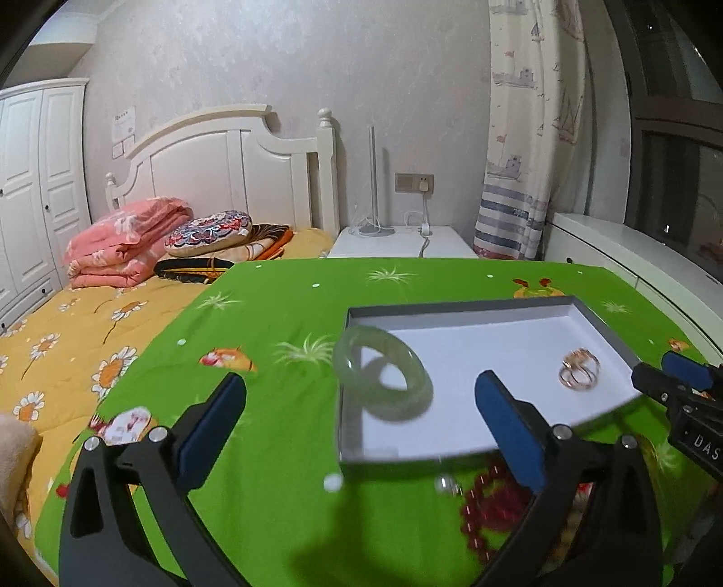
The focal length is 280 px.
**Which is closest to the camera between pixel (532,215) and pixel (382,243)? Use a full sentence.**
The nearer to the camera, of pixel (532,215) and pixel (382,243), is pixel (532,215).

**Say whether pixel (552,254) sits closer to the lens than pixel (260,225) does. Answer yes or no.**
Yes

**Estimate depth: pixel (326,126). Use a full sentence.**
The depth of pixel (326,126) is 103.4 cm.

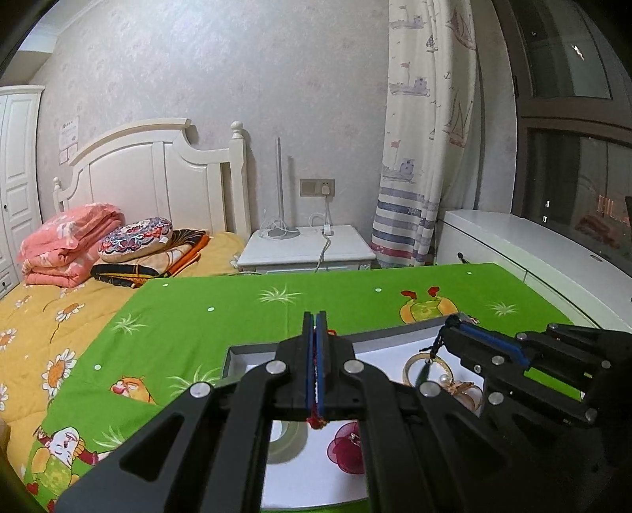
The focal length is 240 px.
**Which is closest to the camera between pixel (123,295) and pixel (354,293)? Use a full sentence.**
The nearer to the camera, of pixel (123,295) and pixel (354,293), is pixel (354,293).

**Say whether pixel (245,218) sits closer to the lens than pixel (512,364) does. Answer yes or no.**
No

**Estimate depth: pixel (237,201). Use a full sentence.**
The depth of pixel (237,201) is 115.0 cm.

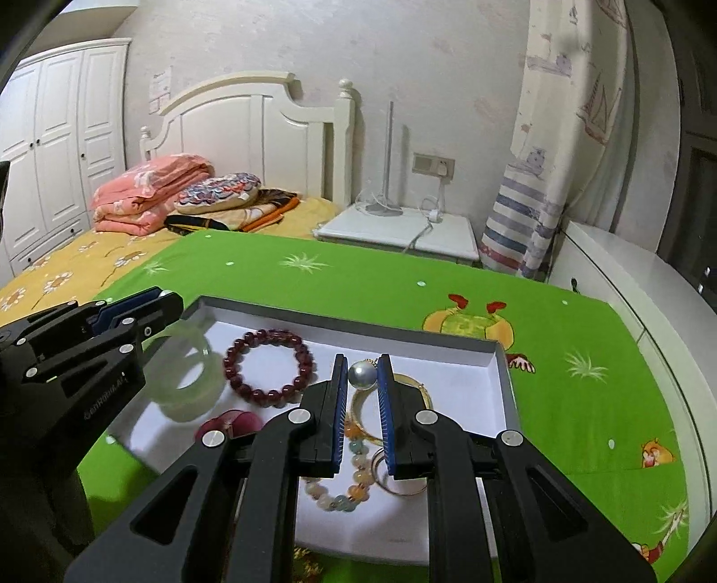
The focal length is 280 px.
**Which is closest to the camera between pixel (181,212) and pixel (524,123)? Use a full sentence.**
The nearer to the camera, of pixel (181,212) and pixel (524,123), is pixel (524,123).

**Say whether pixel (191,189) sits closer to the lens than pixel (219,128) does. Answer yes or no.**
Yes

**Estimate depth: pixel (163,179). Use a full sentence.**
The depth of pixel (163,179) is 97.5 cm.

